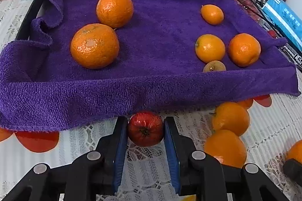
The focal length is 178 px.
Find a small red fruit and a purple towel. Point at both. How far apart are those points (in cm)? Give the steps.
Small red fruit: pixel (145, 127), depth ≈ 10.6 cm
Purple towel: pixel (149, 89), depth ≈ 12.0 cm
Gap in the image plane ≈ 2.3 cm
Depth gap = 12.0 − 10.6 = 1.4 cm
Total distance = √(gap in the image plane² + depth gap²) = √(2.3² + 1.4²) = 2.7 cm
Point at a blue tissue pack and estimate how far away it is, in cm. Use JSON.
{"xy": [288, 22], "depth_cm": 31.4}
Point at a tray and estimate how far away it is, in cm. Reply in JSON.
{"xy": [28, 21], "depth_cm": 14.5}
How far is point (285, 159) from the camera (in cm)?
13.6
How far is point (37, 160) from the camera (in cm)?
9.8
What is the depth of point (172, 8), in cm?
27.4
